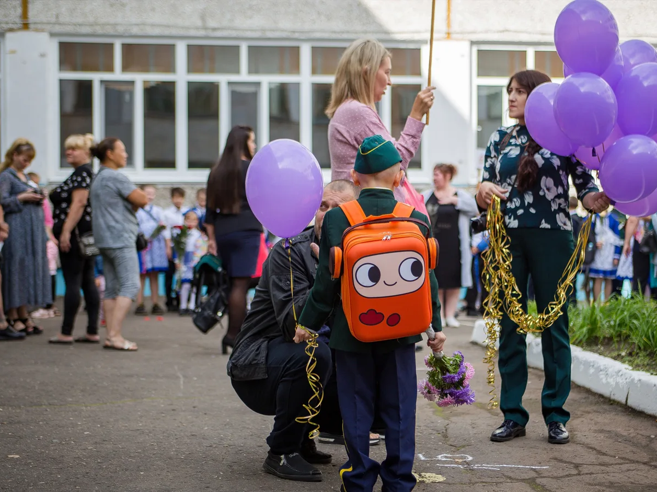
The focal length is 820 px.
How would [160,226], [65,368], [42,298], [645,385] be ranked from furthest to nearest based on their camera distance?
1. [160,226]
2. [42,298]
3. [65,368]
4. [645,385]

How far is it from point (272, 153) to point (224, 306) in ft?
13.8

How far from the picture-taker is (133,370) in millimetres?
6825

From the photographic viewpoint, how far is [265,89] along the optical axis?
16.4 metres

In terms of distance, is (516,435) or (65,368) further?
(65,368)

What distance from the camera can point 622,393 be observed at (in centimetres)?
537

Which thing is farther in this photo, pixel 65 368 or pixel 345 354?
pixel 65 368

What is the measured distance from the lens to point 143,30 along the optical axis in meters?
15.8

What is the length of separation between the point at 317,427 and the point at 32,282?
606 centimetres

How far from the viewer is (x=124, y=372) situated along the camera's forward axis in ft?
22.1

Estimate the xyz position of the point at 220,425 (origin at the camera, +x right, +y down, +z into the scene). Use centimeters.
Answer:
(-64, 107, 491)

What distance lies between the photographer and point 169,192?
51.9 ft

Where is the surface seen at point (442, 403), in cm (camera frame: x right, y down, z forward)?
(52, 72, 376)

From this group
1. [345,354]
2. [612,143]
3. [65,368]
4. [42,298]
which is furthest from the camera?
[42,298]

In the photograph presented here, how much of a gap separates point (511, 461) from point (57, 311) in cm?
926

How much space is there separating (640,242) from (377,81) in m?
7.29

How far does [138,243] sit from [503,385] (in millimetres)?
4894

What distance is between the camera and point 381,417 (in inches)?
134

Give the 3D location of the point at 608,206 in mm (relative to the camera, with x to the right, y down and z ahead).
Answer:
(1454, -206, 4229)

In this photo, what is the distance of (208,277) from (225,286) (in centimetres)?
38

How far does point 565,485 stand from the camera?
3.68 m

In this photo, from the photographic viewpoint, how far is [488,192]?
454 centimetres

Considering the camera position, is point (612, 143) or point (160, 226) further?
point (160, 226)
